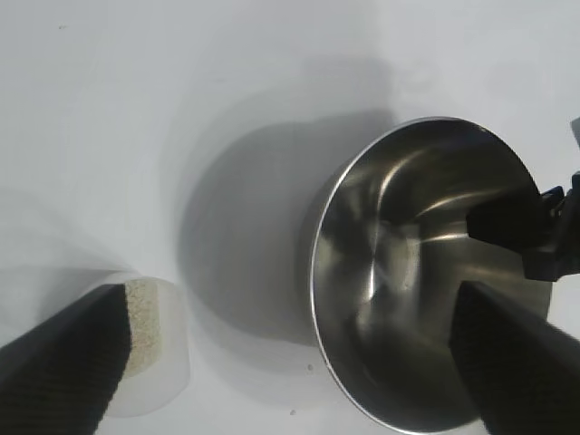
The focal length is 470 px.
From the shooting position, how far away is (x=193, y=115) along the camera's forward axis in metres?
0.35

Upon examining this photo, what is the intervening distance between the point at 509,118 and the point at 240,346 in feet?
1.24

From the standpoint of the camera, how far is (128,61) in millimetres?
334

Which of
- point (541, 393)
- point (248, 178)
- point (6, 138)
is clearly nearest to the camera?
point (541, 393)

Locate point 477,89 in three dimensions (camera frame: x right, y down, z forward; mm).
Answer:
(192, -123, 498)

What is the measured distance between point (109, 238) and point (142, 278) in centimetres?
3.5

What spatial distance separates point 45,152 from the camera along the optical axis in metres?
0.30

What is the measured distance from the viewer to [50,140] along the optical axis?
30.7cm

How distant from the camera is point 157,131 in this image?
1.115 feet

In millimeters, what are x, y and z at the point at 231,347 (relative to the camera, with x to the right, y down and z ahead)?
(-49, 107, 355)

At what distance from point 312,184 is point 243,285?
10.2 centimetres

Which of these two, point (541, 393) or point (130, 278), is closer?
point (541, 393)

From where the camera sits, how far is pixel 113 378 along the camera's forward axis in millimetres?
114

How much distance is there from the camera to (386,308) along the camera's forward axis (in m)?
0.39

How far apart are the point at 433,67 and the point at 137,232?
0.33m

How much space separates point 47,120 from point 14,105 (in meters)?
0.02

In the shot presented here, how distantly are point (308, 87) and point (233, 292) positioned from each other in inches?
7.21

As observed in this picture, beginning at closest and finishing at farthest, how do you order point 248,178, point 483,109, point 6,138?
1. point 6,138
2. point 248,178
3. point 483,109

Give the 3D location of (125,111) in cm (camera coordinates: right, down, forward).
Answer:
(-12.0, -6.7, 33.1)

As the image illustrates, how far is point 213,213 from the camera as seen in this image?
355 millimetres

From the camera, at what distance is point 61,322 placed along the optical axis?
0.10 metres

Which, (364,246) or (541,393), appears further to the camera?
(364,246)

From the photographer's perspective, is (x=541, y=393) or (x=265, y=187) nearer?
(x=541, y=393)
